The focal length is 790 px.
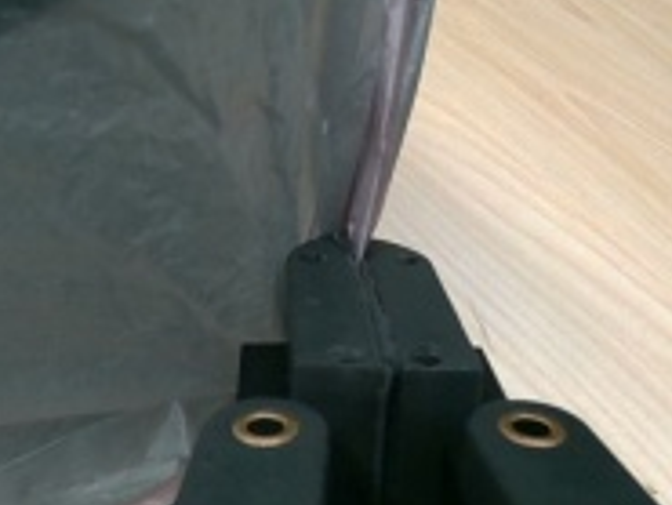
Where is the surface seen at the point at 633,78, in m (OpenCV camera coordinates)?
(0.161, -0.095, 0.440)

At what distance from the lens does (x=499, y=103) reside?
0.427 meters

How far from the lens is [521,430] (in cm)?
7.3

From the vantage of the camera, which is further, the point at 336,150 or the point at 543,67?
the point at 543,67

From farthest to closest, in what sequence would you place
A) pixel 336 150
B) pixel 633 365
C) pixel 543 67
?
pixel 543 67 → pixel 633 365 → pixel 336 150

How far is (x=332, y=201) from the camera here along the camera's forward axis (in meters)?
0.125

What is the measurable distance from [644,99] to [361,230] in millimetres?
356

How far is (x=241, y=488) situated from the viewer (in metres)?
0.062

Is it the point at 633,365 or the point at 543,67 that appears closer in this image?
the point at 633,365

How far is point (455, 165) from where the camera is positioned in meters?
0.401

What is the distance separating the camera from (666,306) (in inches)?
13.91

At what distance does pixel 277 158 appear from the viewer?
0.117 m

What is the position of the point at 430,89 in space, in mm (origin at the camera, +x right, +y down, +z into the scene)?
(51, -89, 434)

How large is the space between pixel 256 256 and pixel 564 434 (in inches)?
2.55

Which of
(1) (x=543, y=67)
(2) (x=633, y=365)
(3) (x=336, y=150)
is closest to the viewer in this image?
(3) (x=336, y=150)

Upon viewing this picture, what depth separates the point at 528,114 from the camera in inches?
16.65

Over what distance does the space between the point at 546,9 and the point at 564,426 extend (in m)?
0.445

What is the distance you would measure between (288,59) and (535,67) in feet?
1.200

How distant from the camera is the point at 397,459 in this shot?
0.267ft

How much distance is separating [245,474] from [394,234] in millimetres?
314

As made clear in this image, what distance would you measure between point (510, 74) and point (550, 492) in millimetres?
403

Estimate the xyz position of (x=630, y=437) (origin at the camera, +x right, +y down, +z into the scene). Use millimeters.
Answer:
(115, 73, 318)
